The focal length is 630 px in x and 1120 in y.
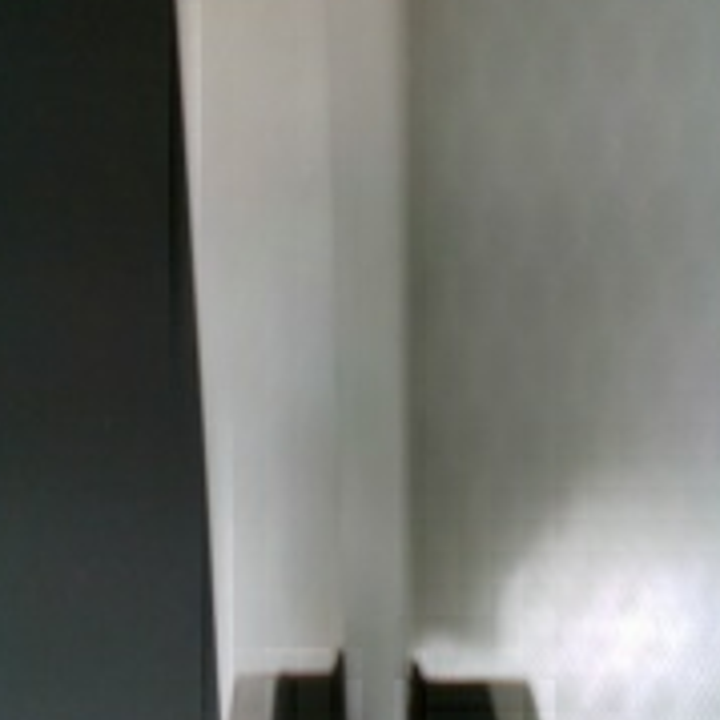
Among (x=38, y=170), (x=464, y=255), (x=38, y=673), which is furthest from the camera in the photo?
(x=38, y=673)

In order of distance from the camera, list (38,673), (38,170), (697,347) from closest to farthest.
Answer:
(697,347) → (38,170) → (38,673)

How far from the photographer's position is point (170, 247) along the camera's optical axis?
11.6 centimetres

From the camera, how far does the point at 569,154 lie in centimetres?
7.5

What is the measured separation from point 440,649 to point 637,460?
29 mm

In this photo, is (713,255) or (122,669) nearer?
(713,255)

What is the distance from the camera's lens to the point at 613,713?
8.3 cm

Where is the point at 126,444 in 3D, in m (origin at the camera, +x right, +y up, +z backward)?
(-0.048, -0.010, -0.128)

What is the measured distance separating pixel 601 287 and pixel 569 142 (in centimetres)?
1.0

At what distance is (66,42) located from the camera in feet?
0.386

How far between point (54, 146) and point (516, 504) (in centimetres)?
9.5

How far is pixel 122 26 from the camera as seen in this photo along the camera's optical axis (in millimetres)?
114

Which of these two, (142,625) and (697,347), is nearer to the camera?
(697,347)

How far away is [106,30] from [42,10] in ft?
0.045

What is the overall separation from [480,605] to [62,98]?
93 millimetres

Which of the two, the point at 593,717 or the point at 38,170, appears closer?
the point at 593,717

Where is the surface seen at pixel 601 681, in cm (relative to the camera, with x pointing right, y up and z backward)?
(3.1, -2.3, -8.3)

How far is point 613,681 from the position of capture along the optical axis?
8.3cm

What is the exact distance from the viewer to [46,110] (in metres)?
0.121

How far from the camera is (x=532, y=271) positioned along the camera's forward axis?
7.8 cm

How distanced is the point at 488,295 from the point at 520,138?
0.011m

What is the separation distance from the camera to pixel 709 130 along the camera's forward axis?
9.6 centimetres

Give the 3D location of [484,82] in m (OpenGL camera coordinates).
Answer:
(0.015, 0.018, -0.076)
